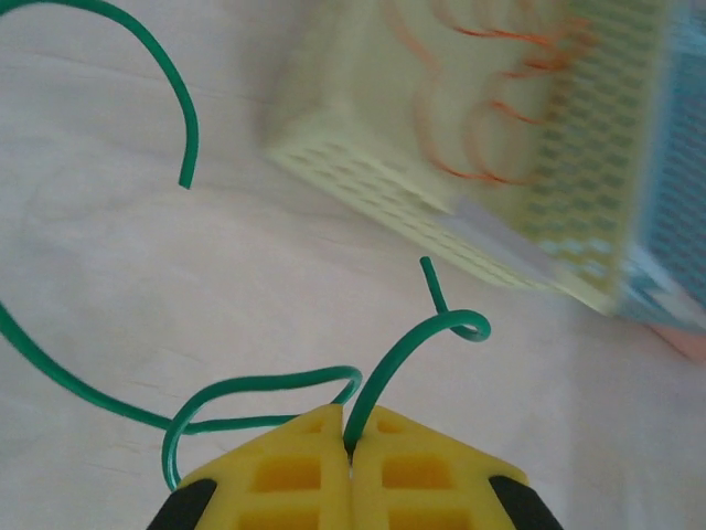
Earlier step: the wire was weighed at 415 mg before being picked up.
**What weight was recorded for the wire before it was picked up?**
415 mg

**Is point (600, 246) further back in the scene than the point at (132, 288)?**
Yes.

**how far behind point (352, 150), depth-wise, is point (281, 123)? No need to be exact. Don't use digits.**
Thirty-six millimetres.

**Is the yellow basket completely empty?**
No, there is orange wire in it.

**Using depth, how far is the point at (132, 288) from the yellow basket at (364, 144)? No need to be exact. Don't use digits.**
One hundred thirteen millimetres.

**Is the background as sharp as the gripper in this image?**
No, the background is blurrier.

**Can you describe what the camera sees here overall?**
A yellow gripper with two fingers is holding a bent green wire or cord over a pale, slightly wrinkled surface. Behind it is a light yellow plastic basket with thin orange wire inside. Part of a blue basket shows at the right edge.

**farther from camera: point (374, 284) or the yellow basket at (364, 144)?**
Point (374, 284).

